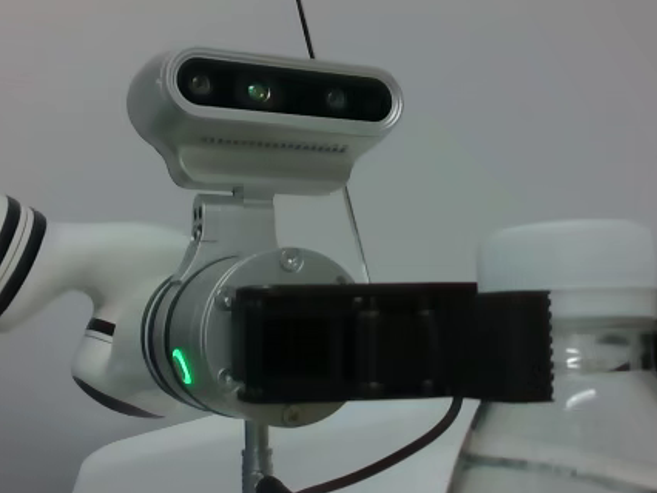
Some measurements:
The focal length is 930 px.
**Question:** Which is more close to camera, pixel column 645, row 137 or pixel column 91, row 284?
**Answer:** Pixel column 91, row 284

**Question:** Measure pixel column 145, row 490 to pixel column 426, row 248, straight line. Roughly is fine.
**Answer:** 0.29 meters

**Question:** what depth is pixel column 145, row 490 at
Roughly is fine.
**Answer:** 0.65 meters

**Question:** Based on this photo, what's the distance between pixel column 91, row 284 and pixel column 645, row 137? Roughly is fine.
**Answer:** 0.51 meters

**Question:** how far away is pixel column 426, row 248 from the camera in this shot
Roughly is fine.
**Answer:** 0.76 meters

**Question:** what depth is pixel column 520, row 53 at
Roughly is fine.
**Answer:** 0.73 meters

**Question:** Estimate the distance that separates pixel column 236, row 424 and pixel column 298, row 233. Roughly is fine.
**Answer:** 0.16 meters

**Question:** Checking: how far is pixel column 236, row 424 from my camera right now? Roughly is fine.
**Answer:** 0.72 meters

